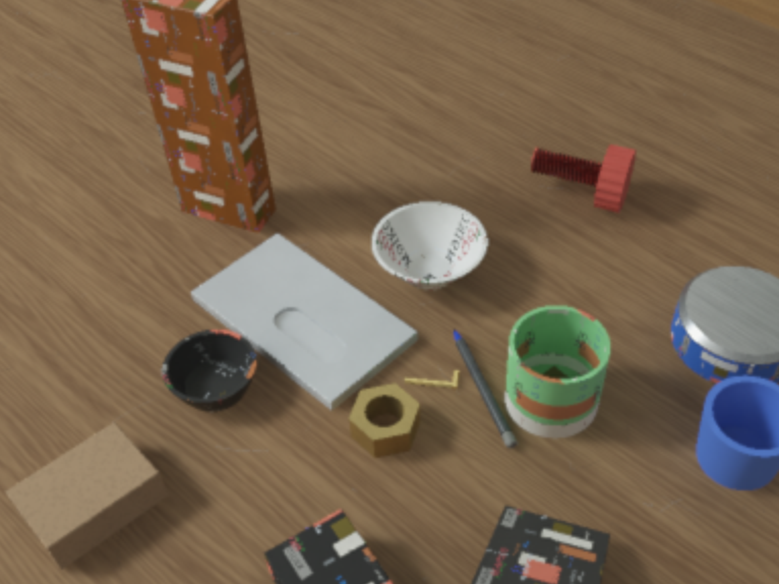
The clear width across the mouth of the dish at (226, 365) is 5.3 cm.
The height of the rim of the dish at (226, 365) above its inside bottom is 1.9 cm.
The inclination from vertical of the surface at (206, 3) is 89°.
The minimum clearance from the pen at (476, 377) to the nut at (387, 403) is 4.3 cm.
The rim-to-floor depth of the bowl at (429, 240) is 2.9 cm.
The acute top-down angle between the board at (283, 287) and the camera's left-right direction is 45°.
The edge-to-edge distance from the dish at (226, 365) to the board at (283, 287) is 1.2 cm.
